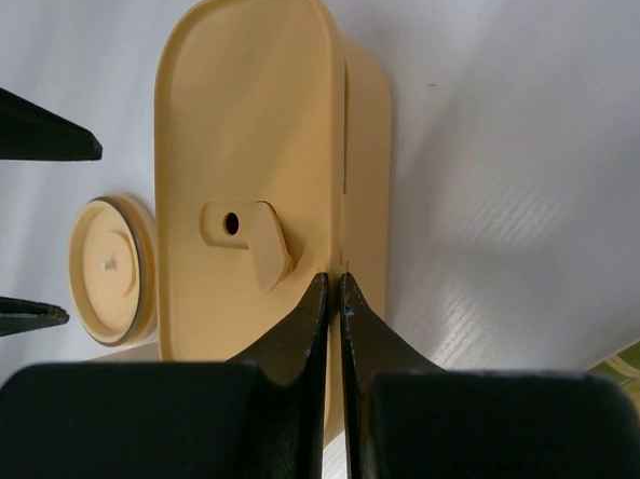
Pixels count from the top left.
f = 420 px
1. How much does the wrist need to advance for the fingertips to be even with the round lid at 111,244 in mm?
about 107 millimeters
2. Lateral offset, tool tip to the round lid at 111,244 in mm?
left: 168 millimeters
